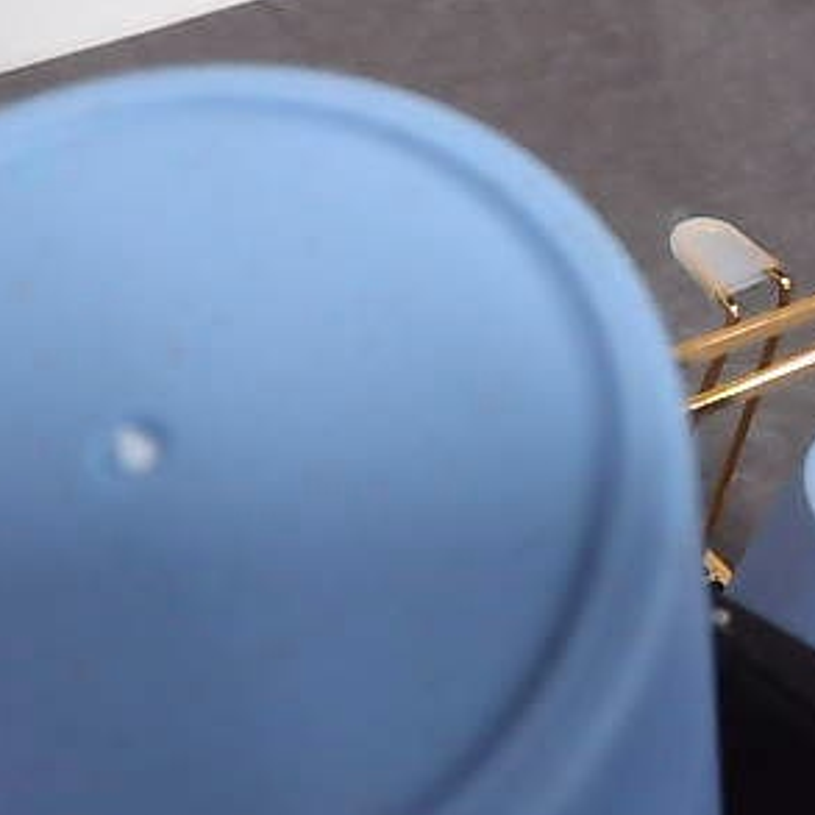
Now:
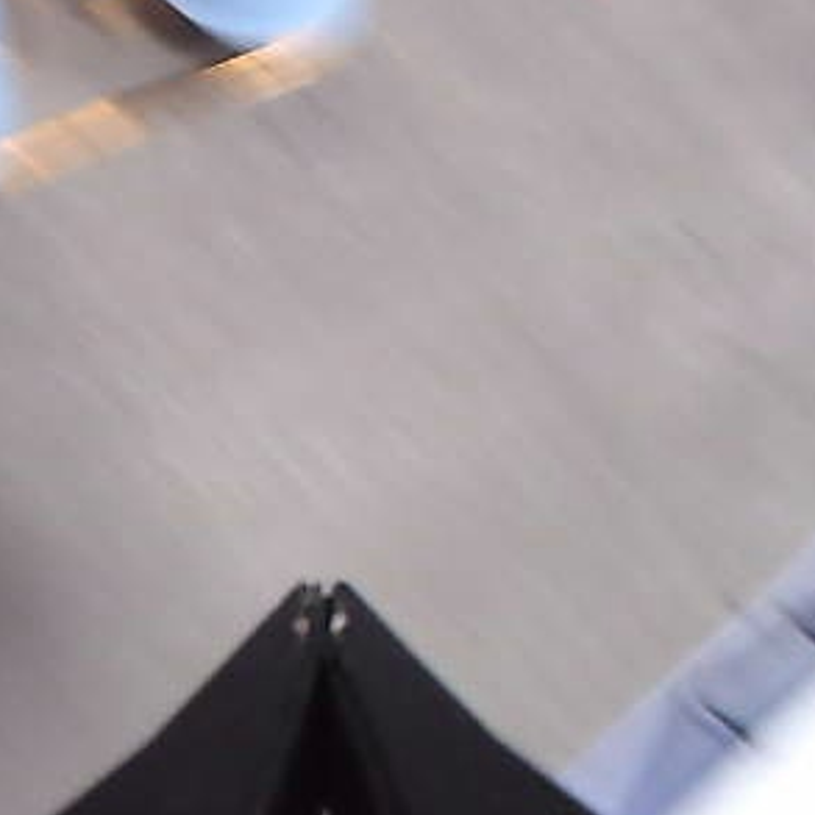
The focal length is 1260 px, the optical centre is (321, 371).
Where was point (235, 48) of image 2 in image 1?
out of view
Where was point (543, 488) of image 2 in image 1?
out of view
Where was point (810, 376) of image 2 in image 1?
out of view
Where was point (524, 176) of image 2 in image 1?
out of view
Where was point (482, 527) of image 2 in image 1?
out of view
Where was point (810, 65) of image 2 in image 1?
out of view
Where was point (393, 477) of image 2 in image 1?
out of view
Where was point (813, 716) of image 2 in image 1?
out of view
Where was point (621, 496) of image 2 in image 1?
out of view
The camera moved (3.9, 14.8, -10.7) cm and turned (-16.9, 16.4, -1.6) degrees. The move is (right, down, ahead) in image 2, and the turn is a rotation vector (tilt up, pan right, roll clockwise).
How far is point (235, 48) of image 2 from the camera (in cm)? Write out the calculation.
Same point in image 1: out of view, so can't triangulate
Estimated depth ≈ 51.1 cm
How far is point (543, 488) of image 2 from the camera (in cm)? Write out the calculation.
Same point in image 1: out of view, so can't triangulate
Estimated depth ≈ 45.0 cm
